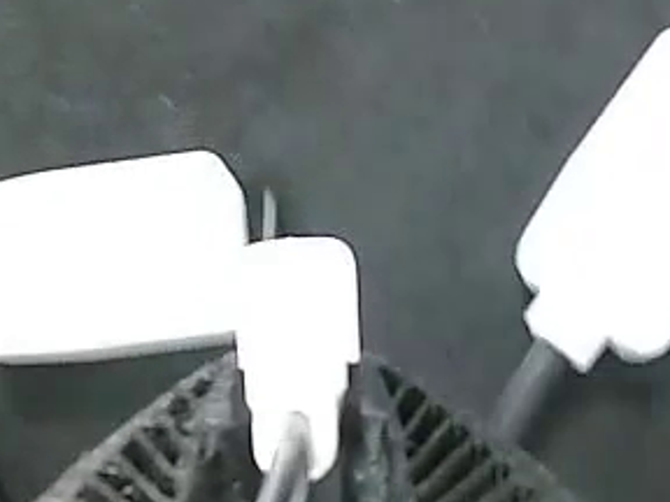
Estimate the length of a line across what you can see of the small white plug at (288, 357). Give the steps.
Physical span ≈ 1.5 cm
Endpoints: (238, 357), (359, 357)
Span in the image = 359 - 238 = 121 px
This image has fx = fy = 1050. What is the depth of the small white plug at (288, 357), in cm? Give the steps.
Depth = focal length * physical span / span in the image = 1050 * 1.5 / 121 = 13.0 cm
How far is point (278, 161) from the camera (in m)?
0.204
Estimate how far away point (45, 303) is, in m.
0.183
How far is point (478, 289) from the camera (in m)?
0.197
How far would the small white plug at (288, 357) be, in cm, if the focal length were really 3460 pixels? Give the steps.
Depth = focal length * physical span / span in the image = 3460 * 1.5 / 121 = 42.9 cm
